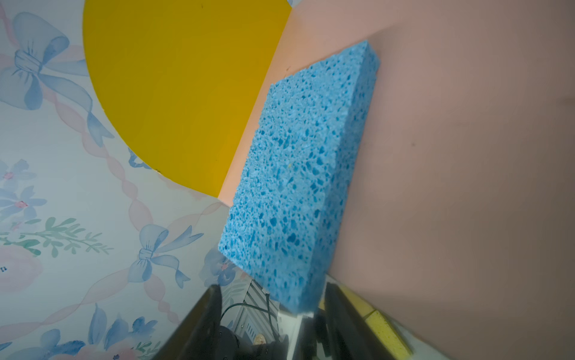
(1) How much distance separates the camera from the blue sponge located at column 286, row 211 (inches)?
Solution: 3.9 inches
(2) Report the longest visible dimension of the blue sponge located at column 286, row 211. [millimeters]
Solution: 118 millimeters
